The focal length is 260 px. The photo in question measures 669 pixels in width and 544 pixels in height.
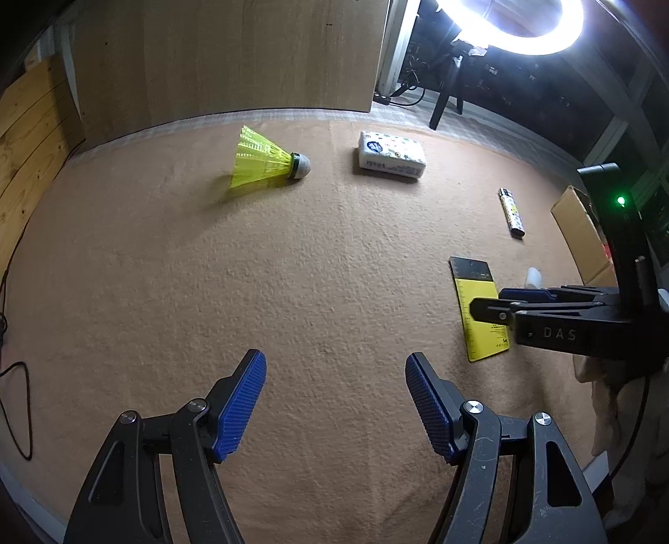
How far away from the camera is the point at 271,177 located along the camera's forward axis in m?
0.277

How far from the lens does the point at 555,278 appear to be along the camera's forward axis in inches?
10.76

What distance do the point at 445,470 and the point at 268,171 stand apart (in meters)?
0.332

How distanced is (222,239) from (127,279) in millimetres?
112

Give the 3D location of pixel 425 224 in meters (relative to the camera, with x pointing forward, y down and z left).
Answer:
(0.271, -0.068, -0.100)

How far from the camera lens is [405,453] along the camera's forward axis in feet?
0.527

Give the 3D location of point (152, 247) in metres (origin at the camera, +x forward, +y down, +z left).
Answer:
(0.216, -0.040, 0.192)

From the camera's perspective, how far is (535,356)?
0.211 metres

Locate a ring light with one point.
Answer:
(509,25)

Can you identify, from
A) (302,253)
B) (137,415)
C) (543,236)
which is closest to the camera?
(137,415)

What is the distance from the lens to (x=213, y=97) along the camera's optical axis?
333mm

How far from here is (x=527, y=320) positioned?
0.145 meters

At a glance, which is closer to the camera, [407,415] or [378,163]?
[407,415]

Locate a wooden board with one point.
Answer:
(225, 55)

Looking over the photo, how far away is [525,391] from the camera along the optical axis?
7.54 inches

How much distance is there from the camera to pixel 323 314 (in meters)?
0.207

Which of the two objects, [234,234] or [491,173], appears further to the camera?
[491,173]

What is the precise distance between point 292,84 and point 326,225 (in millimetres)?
313

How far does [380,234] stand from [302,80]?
331 mm
